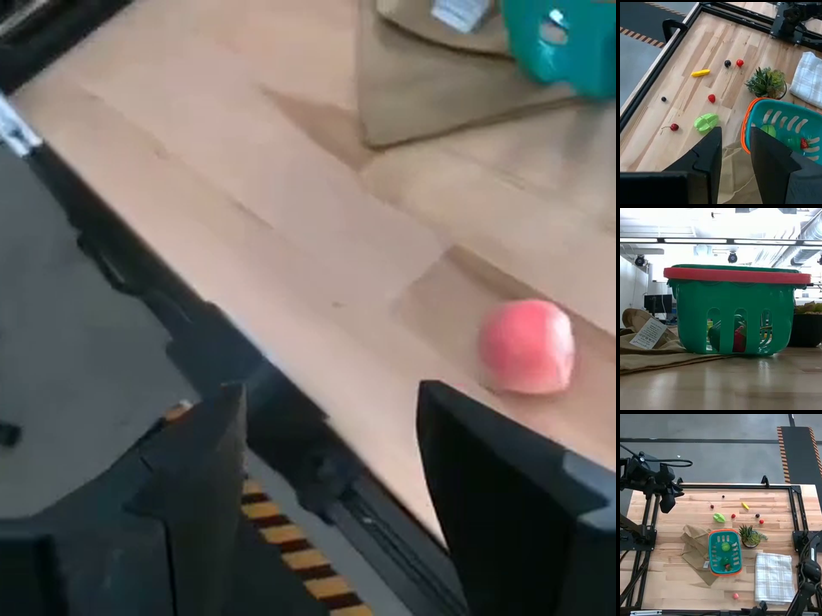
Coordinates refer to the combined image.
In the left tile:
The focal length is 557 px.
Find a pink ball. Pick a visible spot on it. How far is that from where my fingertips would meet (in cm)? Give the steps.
Where the fingertips would meet: at (339, 404), depth ≈ 10.9 cm
Pink ball: at (527, 348), depth ≈ 17.8 cm
Forward = object depth - fingertip depth = 17.8 - 10.9 = 6.9 cm
Right of the fingertips ≈ 6.7 cm
Down from the fingertips ≈ -0.6 cm
Straight-line distance = sqrt(forward^2 + right^2 + down^2) = sqrt(6.9^2 + 6.7^2 + (-0.6)^2) = 9.6 cm
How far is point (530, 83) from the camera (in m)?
0.27
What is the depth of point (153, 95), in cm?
40.0
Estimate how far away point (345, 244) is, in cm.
26.1
